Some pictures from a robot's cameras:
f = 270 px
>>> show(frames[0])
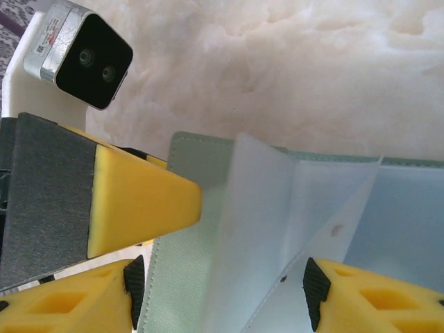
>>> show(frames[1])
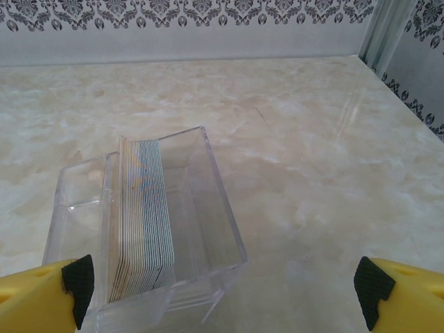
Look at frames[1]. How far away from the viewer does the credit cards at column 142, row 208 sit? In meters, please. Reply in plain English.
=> The camera is separated from the credit cards at column 142, row 208 by 0.135 m.
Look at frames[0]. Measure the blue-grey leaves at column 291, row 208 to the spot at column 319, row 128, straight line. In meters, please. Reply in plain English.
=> The spot at column 319, row 128 lies at a distance from the blue-grey leaves at column 291, row 208 of about 0.044 m.
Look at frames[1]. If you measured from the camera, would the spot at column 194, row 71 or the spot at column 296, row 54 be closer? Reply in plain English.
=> Between the spot at column 296, row 54 and the spot at column 194, row 71, the nearer to the camera turns out to be the spot at column 194, row 71.
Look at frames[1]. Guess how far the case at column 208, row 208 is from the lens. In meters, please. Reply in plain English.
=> The case at column 208, row 208 sits 0.218 m from the camera.
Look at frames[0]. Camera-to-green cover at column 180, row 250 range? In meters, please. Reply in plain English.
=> In camera coordinates, the green cover at column 180, row 250 has a depth of 0.131 m.
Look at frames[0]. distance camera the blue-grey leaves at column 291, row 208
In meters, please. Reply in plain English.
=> The blue-grey leaves at column 291, row 208 have a depth from the camera of 0.129 m.
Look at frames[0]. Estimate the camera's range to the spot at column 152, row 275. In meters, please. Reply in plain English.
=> The picture puts the spot at column 152, row 275 at a depth of 0.133 m.
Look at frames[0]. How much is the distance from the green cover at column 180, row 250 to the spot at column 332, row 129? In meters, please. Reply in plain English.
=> The distance of the green cover at column 180, row 250 from the spot at column 332, row 129 is about 0.095 m.
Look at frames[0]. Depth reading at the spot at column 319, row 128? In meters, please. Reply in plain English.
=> Measured from the camera, the spot at column 319, row 128 is 0.139 m away.
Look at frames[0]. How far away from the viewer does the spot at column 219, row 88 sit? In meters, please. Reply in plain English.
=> Measured from the camera, the spot at column 219, row 88 is 0.193 m away.
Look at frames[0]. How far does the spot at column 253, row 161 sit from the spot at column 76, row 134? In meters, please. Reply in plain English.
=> The spot at column 76, row 134 and the spot at column 253, row 161 sit about 0.066 m from each other.
